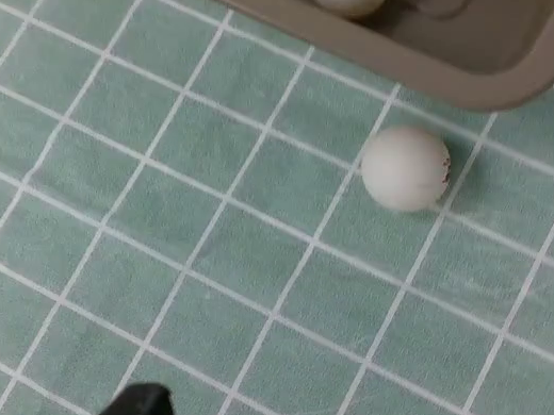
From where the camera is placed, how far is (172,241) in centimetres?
46.0

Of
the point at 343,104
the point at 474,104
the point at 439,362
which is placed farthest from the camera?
the point at 343,104

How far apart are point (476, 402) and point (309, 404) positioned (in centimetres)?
7.3

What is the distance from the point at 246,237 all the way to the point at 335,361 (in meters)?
0.072

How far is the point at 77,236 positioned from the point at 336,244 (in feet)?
0.411

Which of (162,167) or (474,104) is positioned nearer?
(474,104)

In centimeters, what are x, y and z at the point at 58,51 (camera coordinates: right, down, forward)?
(-11.1, -8.0, 50.0)

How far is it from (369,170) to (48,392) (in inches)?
7.04

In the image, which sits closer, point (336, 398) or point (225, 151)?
point (336, 398)

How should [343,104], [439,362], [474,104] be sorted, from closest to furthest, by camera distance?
1. [474,104]
2. [439,362]
3. [343,104]

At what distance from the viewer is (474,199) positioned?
1.438ft

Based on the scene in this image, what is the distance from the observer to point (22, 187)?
19.01 inches

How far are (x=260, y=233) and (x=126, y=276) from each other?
66 mm

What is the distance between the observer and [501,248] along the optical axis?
1.411 ft

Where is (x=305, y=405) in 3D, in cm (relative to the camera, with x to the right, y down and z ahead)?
(1.3, 8.8, 42.8)

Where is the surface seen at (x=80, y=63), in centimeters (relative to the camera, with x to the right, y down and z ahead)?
(-9.9, -7.3, 49.6)

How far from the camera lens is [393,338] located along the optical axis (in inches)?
16.86

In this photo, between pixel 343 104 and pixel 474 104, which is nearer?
pixel 474 104

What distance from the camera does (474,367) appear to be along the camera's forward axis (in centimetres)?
41.8

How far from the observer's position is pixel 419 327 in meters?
0.428

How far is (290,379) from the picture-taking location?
0.432 meters

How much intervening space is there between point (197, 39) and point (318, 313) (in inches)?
6.02

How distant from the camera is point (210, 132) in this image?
1.549 feet
